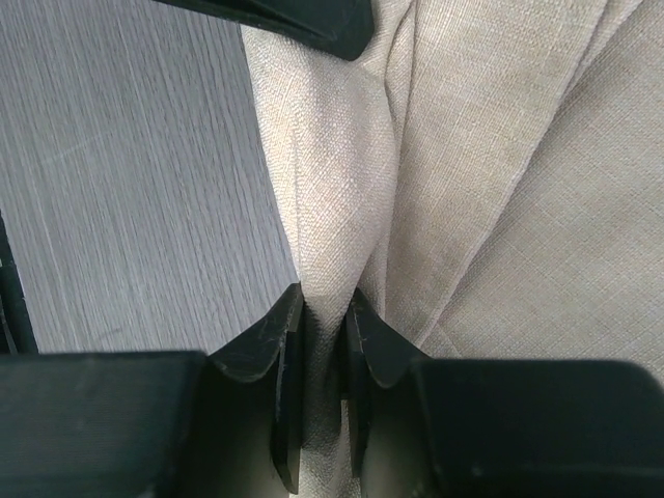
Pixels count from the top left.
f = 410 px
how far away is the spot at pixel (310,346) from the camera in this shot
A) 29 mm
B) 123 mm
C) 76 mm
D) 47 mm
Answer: B) 123 mm
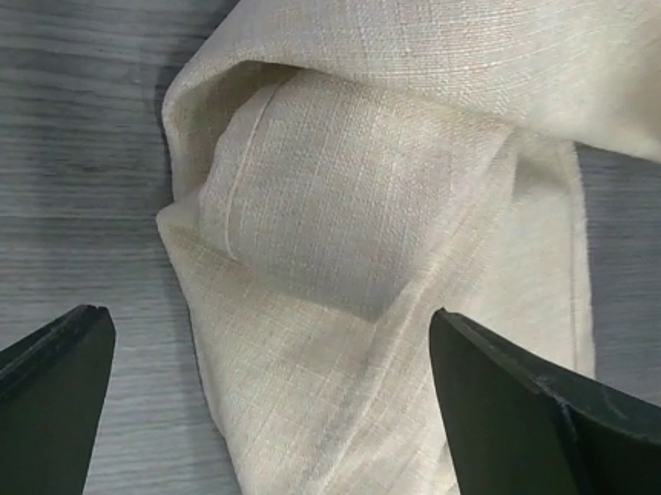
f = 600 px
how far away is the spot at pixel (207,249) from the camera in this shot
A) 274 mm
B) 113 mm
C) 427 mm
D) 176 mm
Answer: D) 176 mm
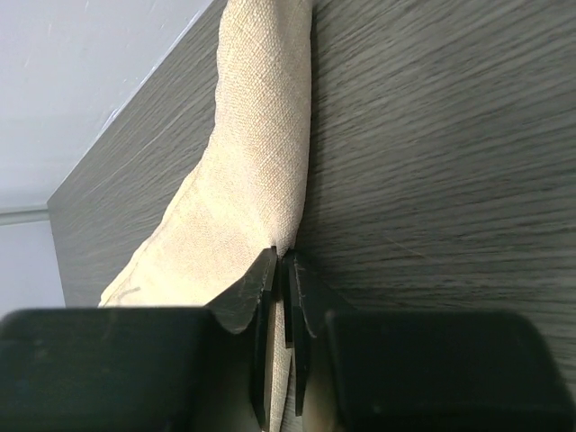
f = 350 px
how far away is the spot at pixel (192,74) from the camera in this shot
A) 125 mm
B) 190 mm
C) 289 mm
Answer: B) 190 mm
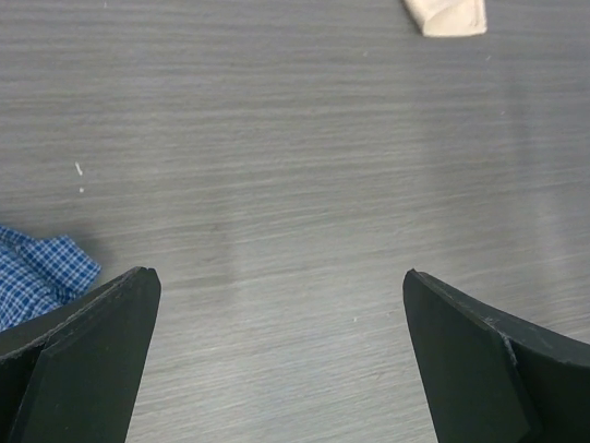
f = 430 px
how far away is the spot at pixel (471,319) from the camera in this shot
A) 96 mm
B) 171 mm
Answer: A) 96 mm
